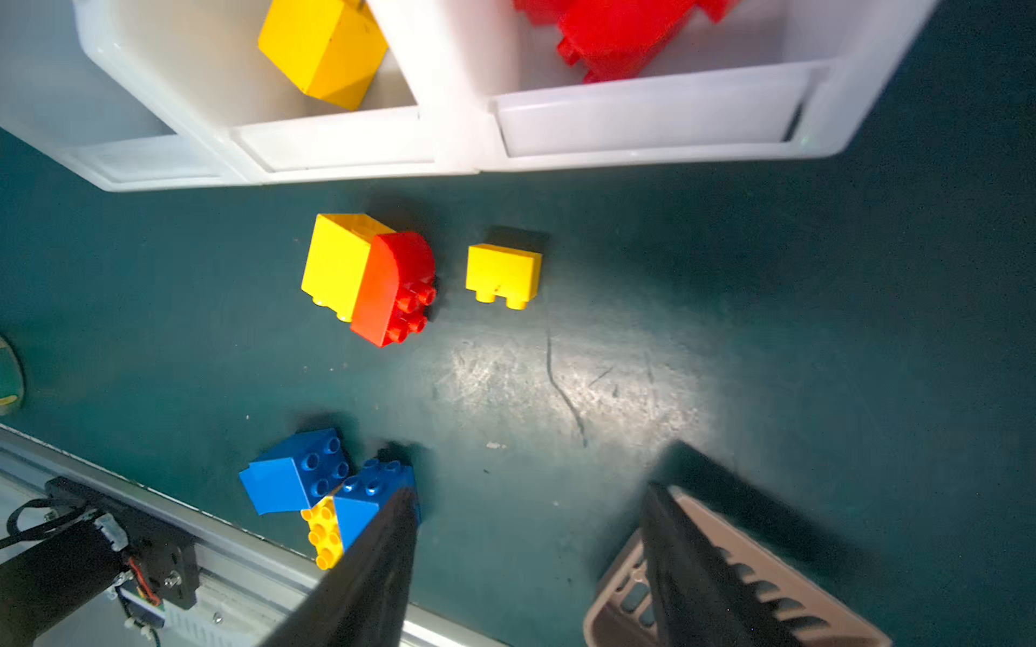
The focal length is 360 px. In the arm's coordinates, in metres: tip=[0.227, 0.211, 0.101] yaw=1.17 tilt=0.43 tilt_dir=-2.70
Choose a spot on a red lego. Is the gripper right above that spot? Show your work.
Red lego: at (393, 287)
Where the gripper would land: (575, 377)
Error right in the image ≈ -0.079 m
Error up in the image ≈ 0.044 m
Image right, in the arm's axes = (cos(yaw), sin(yaw)) = (cos(1.17), sin(1.17)) = (0.390, 0.921)
Image up, in the arm's axes = (-sin(yaw), cos(yaw)) = (-0.921, 0.390)
Move = error right × image right + error up × image up = -0.079 × (0.390, 0.921) + 0.044 × (-0.921, 0.390) = (-0.071, -0.056) m
Target = tip + move = (0.227, 0.211) + (-0.071, -0.056) = (0.156, 0.155) m
Distance to move = √((-0.071)² + (-0.056)²) = 0.090 m
Lined up (within 0.02 m)? 0.090 ≥ 0.02, so no
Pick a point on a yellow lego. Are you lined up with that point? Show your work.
Yellow lego: at (336, 257)
Where the gripper would land: (575, 377)
Error right in the image ≈ -0.110 m
Error up in the image ≈ 0.055 m
Image right, in the arm's axes = (cos(yaw), sin(yaw)) = (cos(1.17), sin(1.17)) = (0.390, 0.921)
Image up, in the arm's axes = (-sin(yaw), cos(yaw)) = (-0.921, 0.390)
Move = error right × image right + error up × image up = -0.110 × (0.390, 0.921) + 0.055 × (-0.921, 0.390) = (-0.094, -0.080) m
Target = tip + move = (0.227, 0.211) + (-0.094, -0.080) = (0.133, 0.131) m
Distance to move = √((-0.094)² + (-0.080)²) = 0.123 m
Lined up (within 0.02 m)? 0.123 ≥ 0.02, so no
